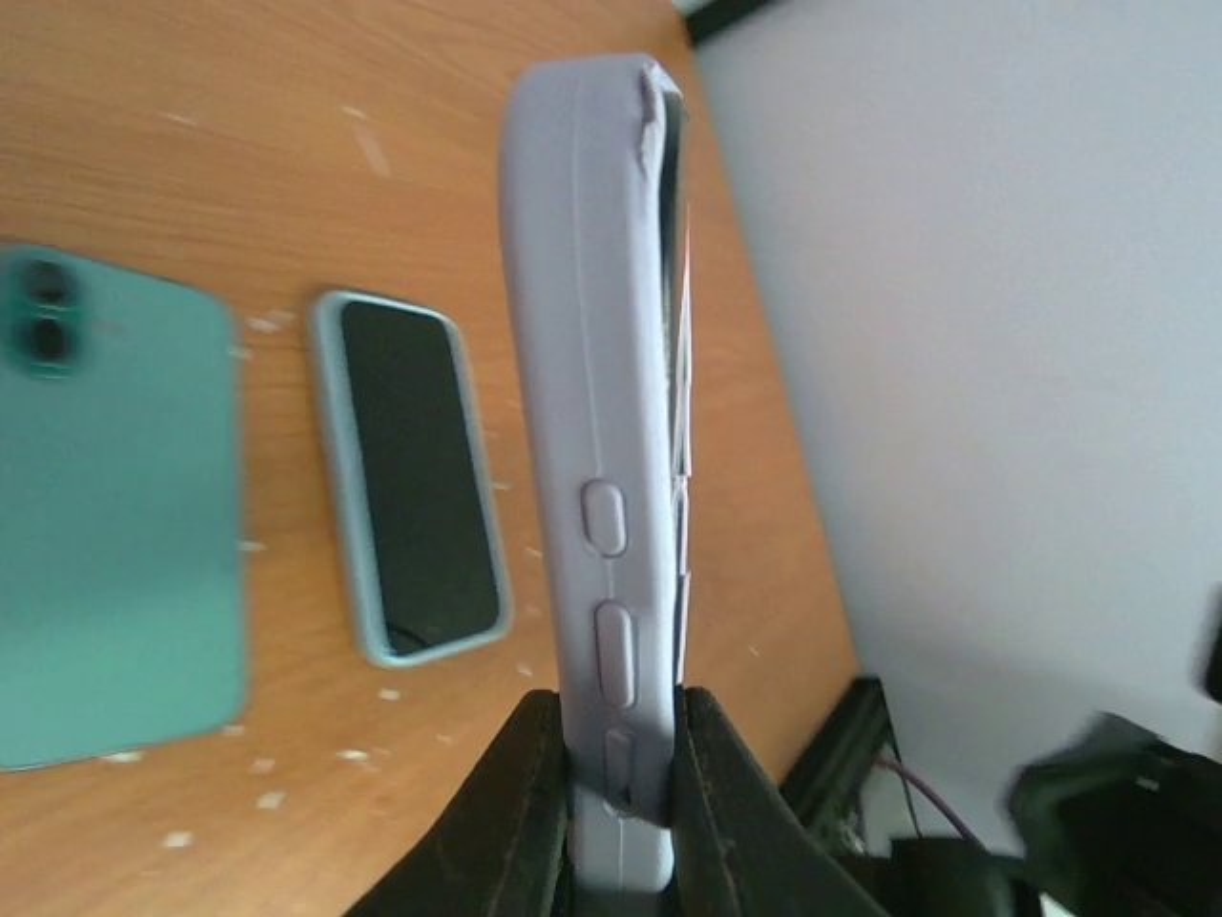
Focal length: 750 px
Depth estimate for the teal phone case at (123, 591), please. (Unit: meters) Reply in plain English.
In this image, the depth of the teal phone case at (123, 591) is roughly 0.215 m.
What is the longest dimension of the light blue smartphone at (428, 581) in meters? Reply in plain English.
The real-world length of the light blue smartphone at (428, 581) comes to approximately 0.152 m.
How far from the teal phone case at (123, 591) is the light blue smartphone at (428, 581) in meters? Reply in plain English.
distance from the light blue smartphone at (428, 581) to the teal phone case at (123, 591) is roughly 0.112 m
